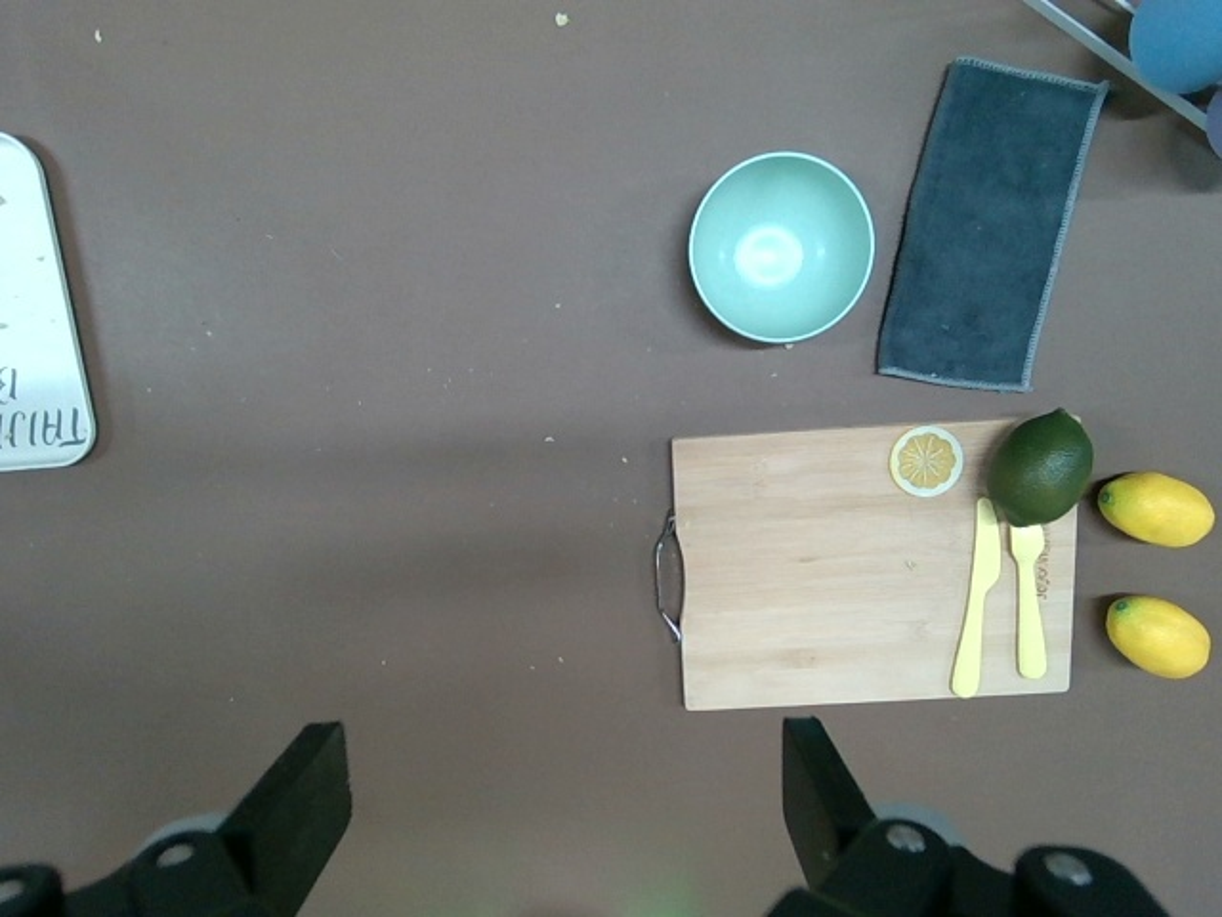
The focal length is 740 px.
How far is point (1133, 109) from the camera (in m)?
0.559
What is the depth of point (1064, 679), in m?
0.626
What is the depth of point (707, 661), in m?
0.631
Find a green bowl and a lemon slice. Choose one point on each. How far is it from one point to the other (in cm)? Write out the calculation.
Green bowl: pixel (783, 228), depth ≈ 57.0 cm
Lemon slice: pixel (927, 457), depth ≈ 59.5 cm
Offset in the image plane ≈ 21.5 cm
Depth offset = 59.5 - 57.0 = 2.5 cm
Total distance = √(offset in the image plane² + depth offset²) = √(21.5² + 2.5²) = 21.6 cm
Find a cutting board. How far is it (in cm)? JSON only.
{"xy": [825, 577], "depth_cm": 61.6}
